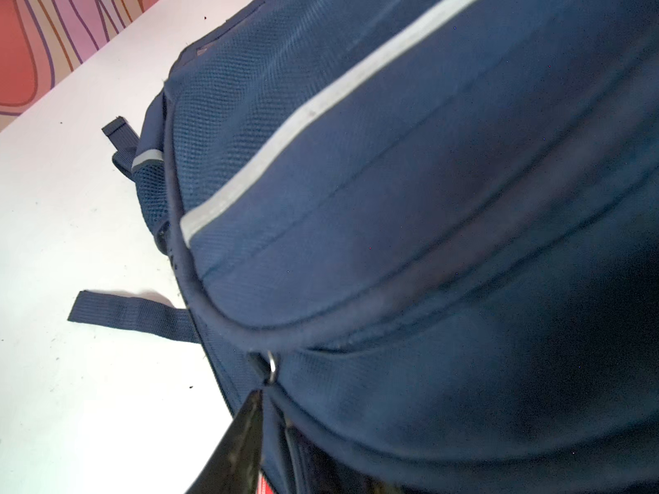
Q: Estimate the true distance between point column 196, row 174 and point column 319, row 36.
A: 6.1 cm
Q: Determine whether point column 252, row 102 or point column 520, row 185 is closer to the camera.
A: point column 520, row 185
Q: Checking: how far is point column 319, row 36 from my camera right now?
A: 8.8 cm
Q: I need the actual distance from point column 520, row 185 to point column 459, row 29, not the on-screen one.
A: 4.0 cm
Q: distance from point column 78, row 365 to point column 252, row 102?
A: 25.0 cm
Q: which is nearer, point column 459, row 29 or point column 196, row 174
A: point column 459, row 29
